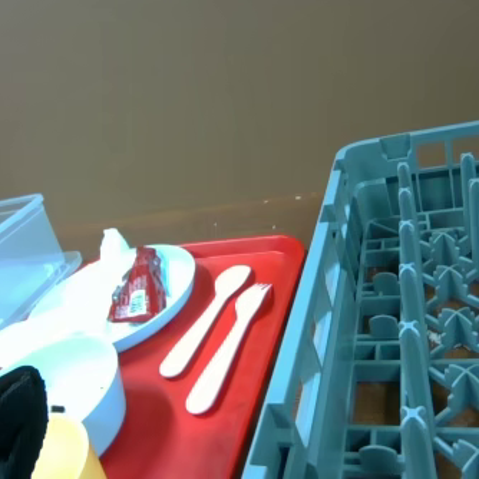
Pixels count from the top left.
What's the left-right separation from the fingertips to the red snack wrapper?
5.0 inches left

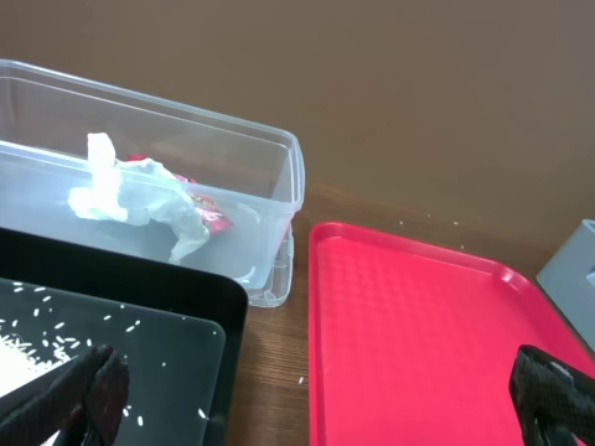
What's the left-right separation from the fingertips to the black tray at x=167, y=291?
4.6 inches left

